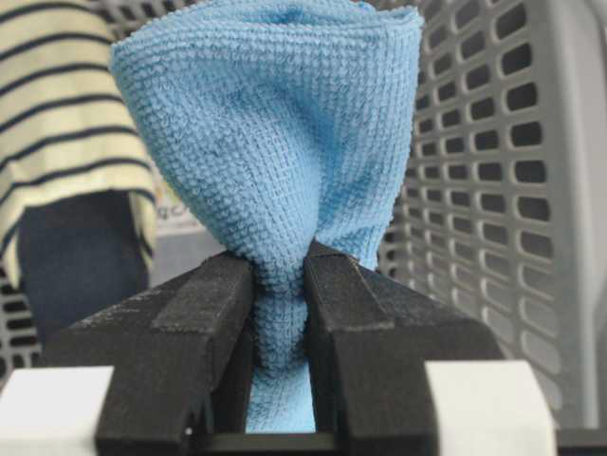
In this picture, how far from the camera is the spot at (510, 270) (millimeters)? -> About 303 millimeters
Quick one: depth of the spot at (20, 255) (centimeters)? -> About 35.9 centimeters
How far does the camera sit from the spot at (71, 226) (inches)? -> About 14.2 inches
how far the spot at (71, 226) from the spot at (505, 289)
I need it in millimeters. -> About 249 millimeters
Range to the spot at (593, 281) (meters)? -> About 0.247 meters
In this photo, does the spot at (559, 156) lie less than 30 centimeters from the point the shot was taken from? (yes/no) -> Yes
